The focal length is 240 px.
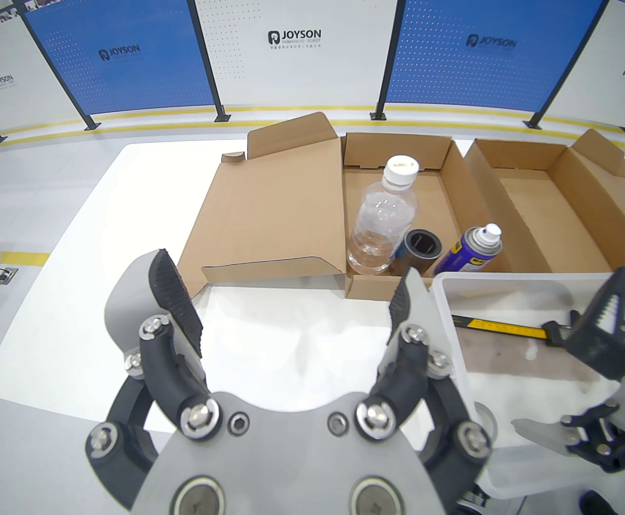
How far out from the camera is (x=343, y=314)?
13.19 inches

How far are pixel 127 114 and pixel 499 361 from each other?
327.1cm

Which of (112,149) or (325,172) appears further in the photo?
(112,149)

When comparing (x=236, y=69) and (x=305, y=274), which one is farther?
(x=236, y=69)

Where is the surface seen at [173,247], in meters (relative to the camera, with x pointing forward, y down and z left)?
(0.413, -0.023, 0.218)

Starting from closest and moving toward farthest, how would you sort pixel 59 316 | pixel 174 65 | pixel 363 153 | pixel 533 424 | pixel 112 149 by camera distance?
pixel 533 424 < pixel 59 316 < pixel 363 153 < pixel 174 65 < pixel 112 149

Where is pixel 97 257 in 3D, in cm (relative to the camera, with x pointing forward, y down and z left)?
(40.9, -0.5, 35.9)

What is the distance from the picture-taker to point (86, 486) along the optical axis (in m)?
0.238

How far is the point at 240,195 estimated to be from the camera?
0.451 m

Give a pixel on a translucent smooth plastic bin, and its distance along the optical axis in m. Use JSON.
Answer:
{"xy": [527, 279], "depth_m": 0.247}

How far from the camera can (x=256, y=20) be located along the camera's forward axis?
1.610 m

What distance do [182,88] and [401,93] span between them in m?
1.959

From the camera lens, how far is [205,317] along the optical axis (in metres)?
0.342

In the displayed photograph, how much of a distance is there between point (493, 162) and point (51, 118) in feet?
13.033

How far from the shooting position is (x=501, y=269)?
309 millimetres

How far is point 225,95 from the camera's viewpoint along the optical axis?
6.870ft

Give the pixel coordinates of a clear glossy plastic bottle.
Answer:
[381,218]

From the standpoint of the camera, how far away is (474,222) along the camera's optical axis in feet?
1.209

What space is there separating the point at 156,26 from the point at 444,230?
2548 millimetres
